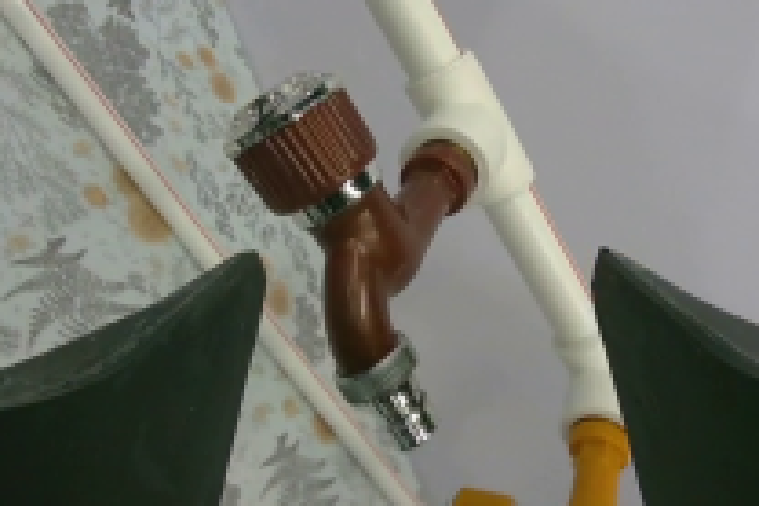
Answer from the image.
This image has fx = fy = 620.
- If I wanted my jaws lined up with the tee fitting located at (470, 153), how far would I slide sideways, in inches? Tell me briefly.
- Around 0.7 inches right.
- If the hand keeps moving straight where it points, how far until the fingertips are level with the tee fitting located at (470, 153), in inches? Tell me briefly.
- Approximately 3.2 inches.
